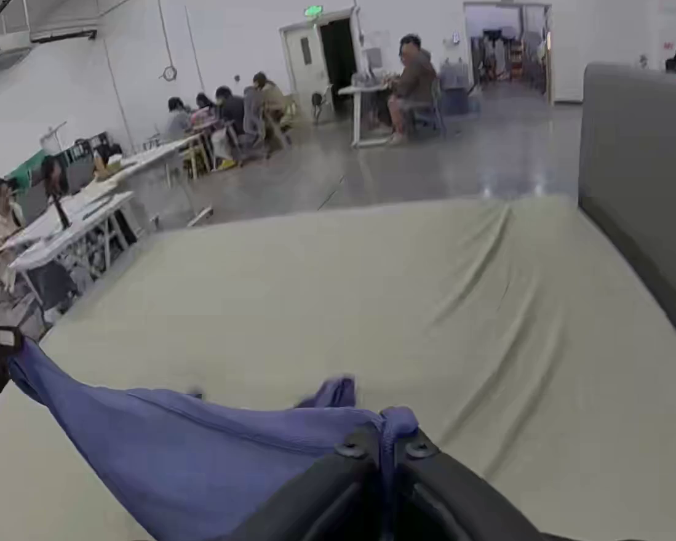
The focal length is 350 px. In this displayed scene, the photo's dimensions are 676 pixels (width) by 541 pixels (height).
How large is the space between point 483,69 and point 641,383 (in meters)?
7.415

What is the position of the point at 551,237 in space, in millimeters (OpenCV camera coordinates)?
(627, -100, 901)

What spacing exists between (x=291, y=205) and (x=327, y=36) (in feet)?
16.217

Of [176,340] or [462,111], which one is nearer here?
[176,340]

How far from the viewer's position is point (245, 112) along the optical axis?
14.419 feet

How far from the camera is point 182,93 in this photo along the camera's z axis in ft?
22.361

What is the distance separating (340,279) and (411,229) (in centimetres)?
32.1

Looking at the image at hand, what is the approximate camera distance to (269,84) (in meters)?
5.109

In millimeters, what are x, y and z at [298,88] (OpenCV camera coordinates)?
(-887, -3652, 6484)

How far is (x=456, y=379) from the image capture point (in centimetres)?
59.5

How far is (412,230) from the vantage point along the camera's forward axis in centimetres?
111.2

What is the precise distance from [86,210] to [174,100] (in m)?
3.883

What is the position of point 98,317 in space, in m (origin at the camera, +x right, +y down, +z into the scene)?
(-0.863, 0.160, 1.072)

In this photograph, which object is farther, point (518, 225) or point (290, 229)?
point (290, 229)

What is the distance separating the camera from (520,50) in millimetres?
5566

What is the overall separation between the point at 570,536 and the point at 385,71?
23.087 feet

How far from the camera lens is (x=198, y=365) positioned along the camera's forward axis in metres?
0.776

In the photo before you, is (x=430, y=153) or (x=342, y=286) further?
(x=430, y=153)

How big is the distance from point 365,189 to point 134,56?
752.6cm

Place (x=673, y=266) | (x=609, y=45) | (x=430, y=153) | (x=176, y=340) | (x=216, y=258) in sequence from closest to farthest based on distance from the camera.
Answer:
(x=673, y=266) → (x=176, y=340) → (x=216, y=258) → (x=430, y=153) → (x=609, y=45)

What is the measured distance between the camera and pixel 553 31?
15.644 ft

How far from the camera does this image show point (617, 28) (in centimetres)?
425.1

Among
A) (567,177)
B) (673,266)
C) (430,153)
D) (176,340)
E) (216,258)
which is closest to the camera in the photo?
(673,266)
